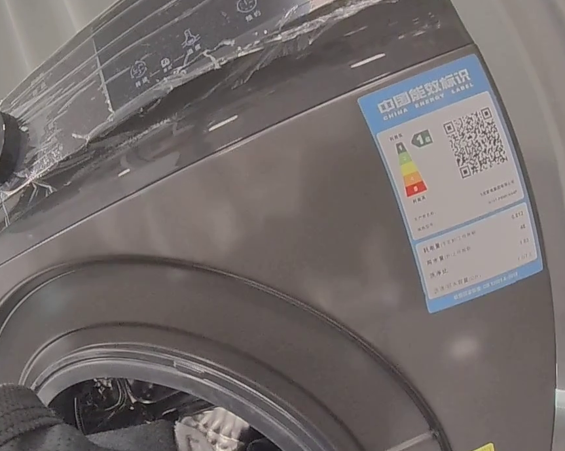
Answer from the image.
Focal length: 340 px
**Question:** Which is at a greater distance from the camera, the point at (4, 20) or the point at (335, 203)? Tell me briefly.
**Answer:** The point at (4, 20) is the farther one.

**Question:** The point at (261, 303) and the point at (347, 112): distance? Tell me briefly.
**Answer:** roughly 10.9 cm

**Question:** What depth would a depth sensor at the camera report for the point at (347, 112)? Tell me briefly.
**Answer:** Its depth is about 16.5 cm.

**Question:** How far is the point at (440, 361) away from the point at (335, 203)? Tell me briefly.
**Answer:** That's roughly 10.0 cm.

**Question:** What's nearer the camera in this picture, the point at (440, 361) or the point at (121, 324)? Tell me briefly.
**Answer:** The point at (440, 361), by the look of it.

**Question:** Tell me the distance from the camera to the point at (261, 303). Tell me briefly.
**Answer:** It's about 18.9 cm away.

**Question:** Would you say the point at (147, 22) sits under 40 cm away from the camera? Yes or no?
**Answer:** yes

